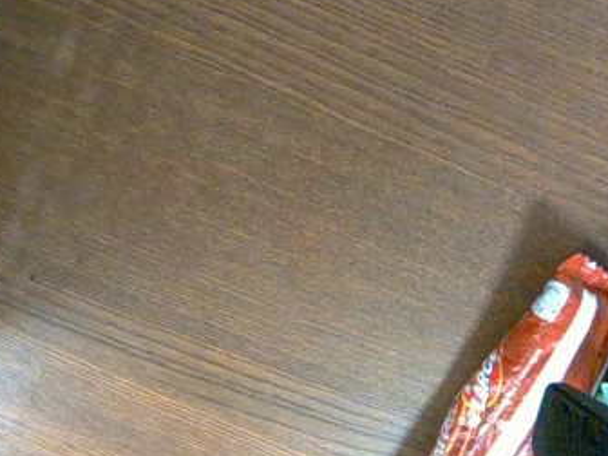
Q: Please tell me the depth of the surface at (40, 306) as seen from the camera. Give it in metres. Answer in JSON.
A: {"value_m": 0.323}
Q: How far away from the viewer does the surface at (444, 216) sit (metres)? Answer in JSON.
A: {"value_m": 0.316}
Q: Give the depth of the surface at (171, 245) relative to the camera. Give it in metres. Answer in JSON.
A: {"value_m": 0.318}
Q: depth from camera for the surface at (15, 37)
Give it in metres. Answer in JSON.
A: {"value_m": 0.300}
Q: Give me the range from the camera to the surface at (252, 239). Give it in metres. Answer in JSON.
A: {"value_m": 0.318}
